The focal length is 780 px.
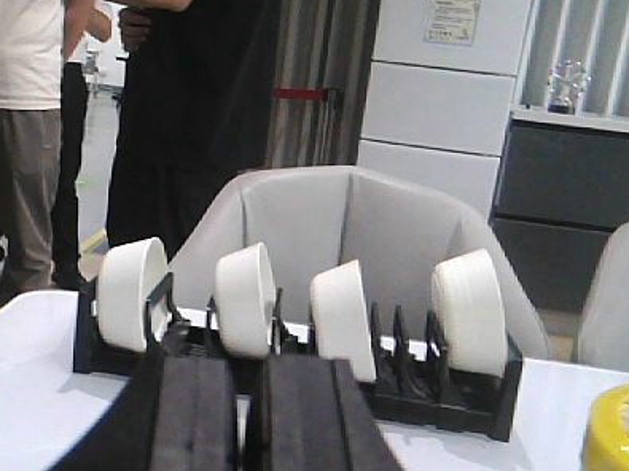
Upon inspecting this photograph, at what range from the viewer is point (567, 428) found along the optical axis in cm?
75.6

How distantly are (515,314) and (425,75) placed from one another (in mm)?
2308

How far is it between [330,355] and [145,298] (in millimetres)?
177

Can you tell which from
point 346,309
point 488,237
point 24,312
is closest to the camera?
point 346,309

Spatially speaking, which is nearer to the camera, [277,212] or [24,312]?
[24,312]

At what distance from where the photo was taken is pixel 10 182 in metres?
2.199

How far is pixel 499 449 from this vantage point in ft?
2.266

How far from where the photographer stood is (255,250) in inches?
29.25

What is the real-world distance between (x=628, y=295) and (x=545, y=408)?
1.050 ft

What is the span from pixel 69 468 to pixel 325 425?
3.2 centimetres

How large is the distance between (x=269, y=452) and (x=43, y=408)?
60.3 centimetres

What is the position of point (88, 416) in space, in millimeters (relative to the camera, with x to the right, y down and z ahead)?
(-188, 151, 638)

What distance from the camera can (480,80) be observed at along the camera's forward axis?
313.3 centimetres

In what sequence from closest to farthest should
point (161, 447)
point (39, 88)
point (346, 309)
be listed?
point (161, 447) < point (346, 309) < point (39, 88)

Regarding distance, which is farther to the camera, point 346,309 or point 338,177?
point 338,177

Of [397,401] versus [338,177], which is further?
[338,177]

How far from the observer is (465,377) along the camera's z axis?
2.381 feet

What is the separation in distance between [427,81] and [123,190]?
1885mm

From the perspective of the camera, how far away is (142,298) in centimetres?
70.4

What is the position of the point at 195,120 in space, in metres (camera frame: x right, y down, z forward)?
(-0.225, -0.218, 1.458)

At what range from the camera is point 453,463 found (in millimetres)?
653

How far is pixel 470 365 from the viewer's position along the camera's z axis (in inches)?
28.06

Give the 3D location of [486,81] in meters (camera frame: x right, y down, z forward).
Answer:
(0.665, -0.599, 3.131)
